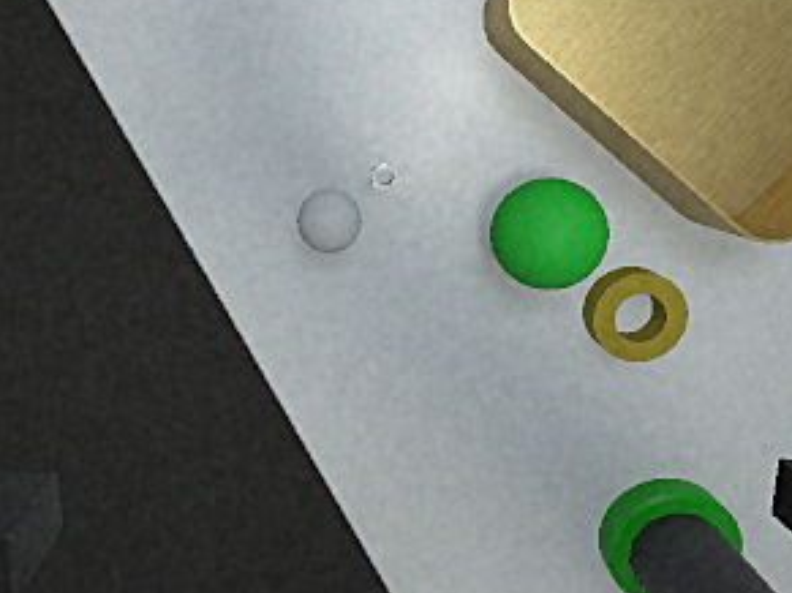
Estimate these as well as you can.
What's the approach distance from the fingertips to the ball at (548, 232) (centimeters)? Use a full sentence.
The remaining forward travel before the fingers are even with the ball at (548, 232) is 25.3 cm.
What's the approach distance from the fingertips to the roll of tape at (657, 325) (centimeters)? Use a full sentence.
The remaining forward travel before the fingers are even with the roll of tape at (657, 325) is 30.2 cm.
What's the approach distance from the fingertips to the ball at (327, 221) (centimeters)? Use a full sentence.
The remaining forward travel before the fingers are even with the ball at (327, 221) is 28.4 cm.
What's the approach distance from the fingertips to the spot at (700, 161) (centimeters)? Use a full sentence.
The remaining forward travel before the fingers are even with the spot at (700, 161) is 31.1 cm.
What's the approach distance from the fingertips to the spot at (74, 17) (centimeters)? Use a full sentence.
The remaining forward travel before the fingers are even with the spot at (74, 17) is 33.2 cm.
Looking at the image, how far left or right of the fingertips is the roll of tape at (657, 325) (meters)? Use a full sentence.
Taken left-right from the claw, the roll of tape at (657, 325) is located 0.202 m to the right.
